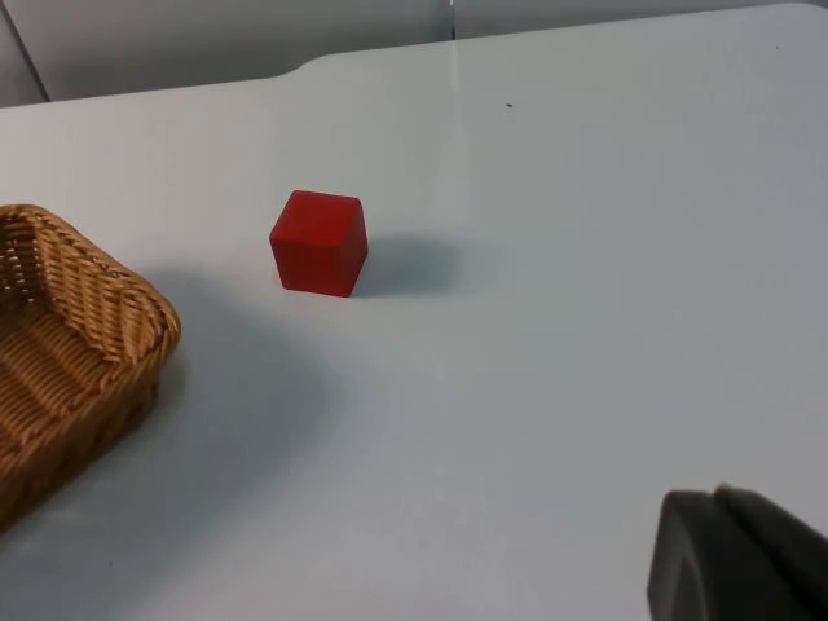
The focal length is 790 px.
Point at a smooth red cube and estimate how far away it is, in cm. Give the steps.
Pixel: (317, 236)
Edge pixels: (312, 291), (325, 195)
Apparent span = sqrt((325 - 312)^2 + (291 - 195)^2) = 97 px
Physical span: about 6.5 cm
Depth = focal length * physical span / apparent span = 790 * 6.5 / 97 = 52.9 cm
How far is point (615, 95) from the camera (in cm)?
67.0
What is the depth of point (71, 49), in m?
0.76
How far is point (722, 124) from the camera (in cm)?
63.3
